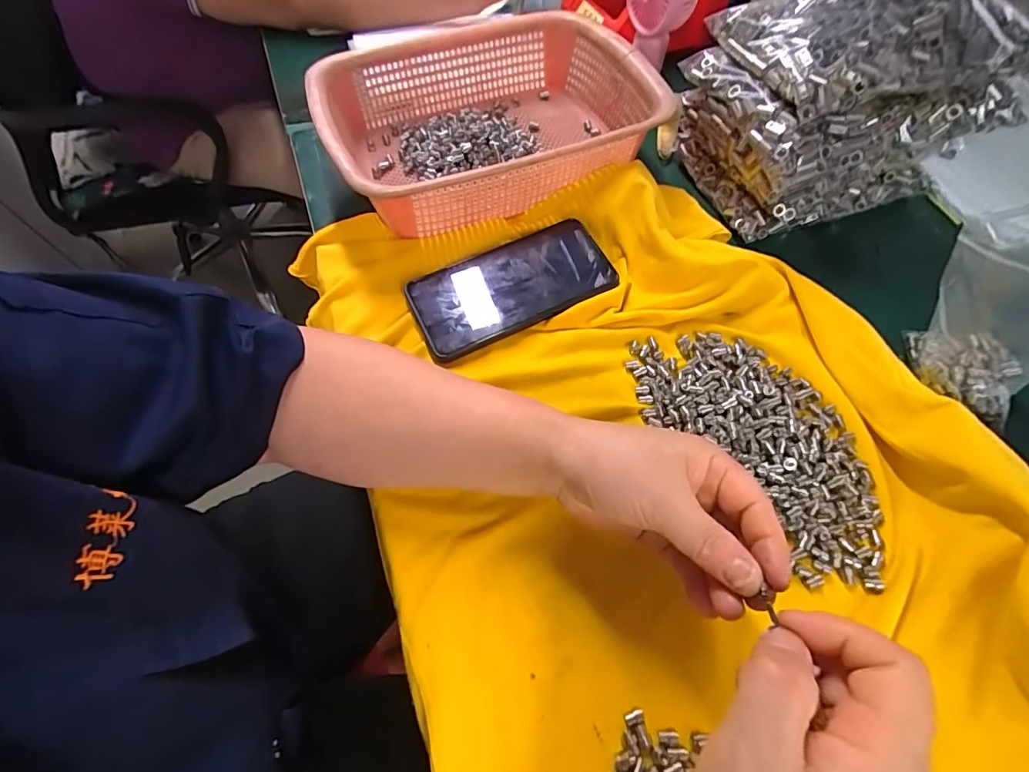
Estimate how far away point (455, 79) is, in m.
0.390
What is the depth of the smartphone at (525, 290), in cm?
36.5
